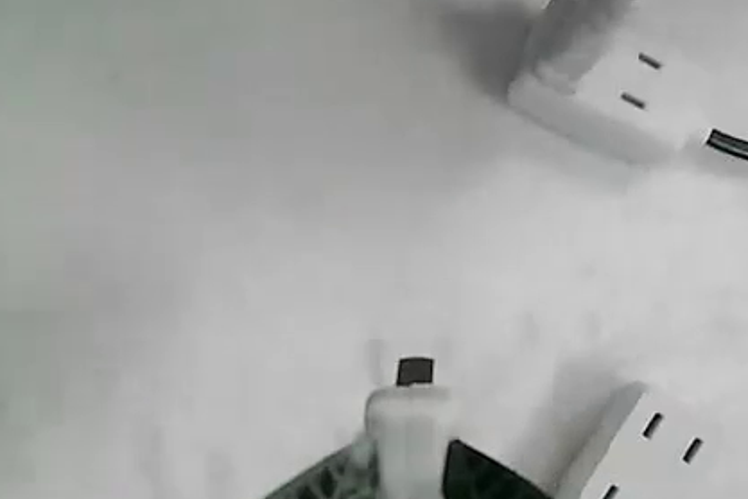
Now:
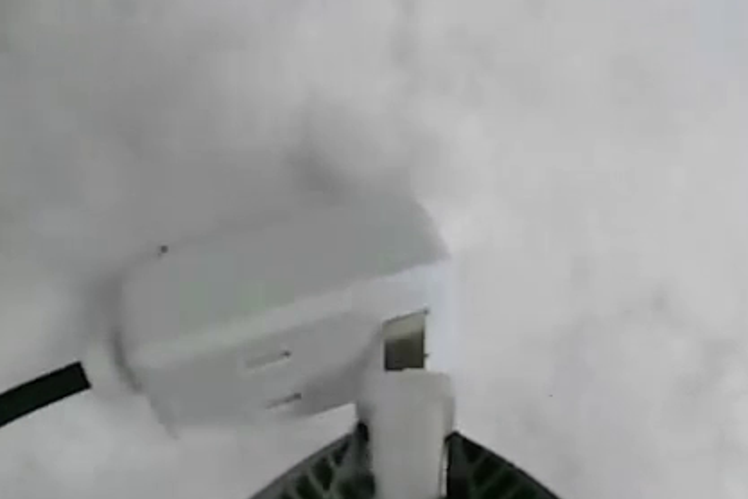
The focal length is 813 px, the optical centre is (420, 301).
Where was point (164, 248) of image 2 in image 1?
hidden
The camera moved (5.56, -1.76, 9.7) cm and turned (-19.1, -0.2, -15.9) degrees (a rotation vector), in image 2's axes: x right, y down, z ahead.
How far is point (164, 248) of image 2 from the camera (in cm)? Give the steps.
Match in image 1: hidden, so can't triangulate
Estimated depth ≈ 13.0 cm
